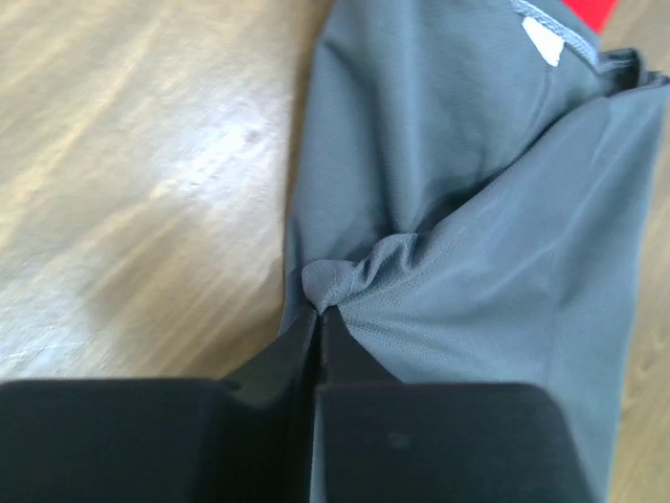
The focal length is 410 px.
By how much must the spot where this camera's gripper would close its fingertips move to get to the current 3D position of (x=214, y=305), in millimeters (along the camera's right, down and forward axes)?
(-36, -2, -8)

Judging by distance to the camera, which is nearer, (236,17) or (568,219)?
(236,17)

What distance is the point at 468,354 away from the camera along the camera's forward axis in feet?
0.57

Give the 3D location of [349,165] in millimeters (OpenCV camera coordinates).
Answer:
(4, -33, 149)

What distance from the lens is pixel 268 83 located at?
0.14m

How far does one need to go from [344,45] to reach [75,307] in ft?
0.40

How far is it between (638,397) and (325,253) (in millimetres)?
234

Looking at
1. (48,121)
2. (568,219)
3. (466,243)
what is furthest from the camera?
(568,219)

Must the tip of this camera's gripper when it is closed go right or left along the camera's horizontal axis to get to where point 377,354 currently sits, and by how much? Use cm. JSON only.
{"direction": "right", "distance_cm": 2.2}

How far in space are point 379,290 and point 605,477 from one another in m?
0.19

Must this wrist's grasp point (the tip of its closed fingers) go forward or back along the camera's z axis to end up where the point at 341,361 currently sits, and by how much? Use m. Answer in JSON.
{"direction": "back", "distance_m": 0.061}

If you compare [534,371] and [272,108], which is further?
[534,371]

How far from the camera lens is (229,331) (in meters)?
0.14

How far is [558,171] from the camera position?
0.18m

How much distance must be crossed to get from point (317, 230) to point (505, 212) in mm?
80

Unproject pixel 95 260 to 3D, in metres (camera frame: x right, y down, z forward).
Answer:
(-0.074, 0.001, 0.125)

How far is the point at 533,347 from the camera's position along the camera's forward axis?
19.0cm

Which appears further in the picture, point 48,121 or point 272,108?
point 272,108

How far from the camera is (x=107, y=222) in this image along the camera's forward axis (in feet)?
0.41

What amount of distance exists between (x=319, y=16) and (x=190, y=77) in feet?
0.18

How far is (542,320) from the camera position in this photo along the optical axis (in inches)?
7.54

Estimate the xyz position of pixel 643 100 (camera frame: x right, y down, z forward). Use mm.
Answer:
(148, -76, 196)

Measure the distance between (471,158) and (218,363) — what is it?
123 mm

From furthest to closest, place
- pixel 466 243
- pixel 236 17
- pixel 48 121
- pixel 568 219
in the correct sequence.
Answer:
pixel 568 219, pixel 466 243, pixel 236 17, pixel 48 121

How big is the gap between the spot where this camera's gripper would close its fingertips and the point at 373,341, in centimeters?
2.5

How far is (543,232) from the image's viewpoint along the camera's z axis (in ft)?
0.61

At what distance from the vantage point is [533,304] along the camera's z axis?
0.19 metres
